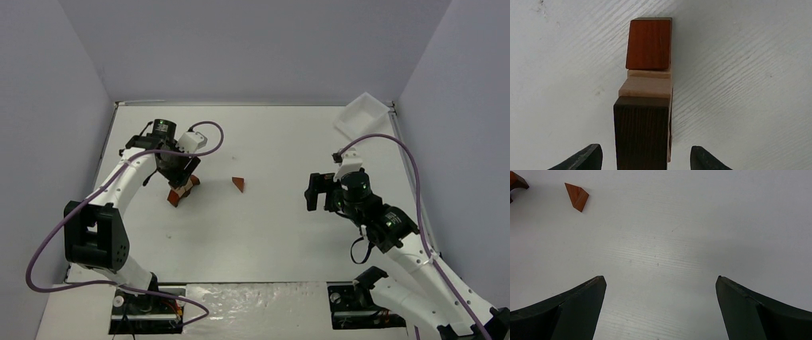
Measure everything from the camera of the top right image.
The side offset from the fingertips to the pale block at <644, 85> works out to 0.1 centimeters to the left.
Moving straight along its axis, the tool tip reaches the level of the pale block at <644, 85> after 3.6 centimeters.
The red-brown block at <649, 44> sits 7.7 centimeters from the gripper's fingertips.
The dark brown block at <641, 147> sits 14.9 centimeters from the camera.
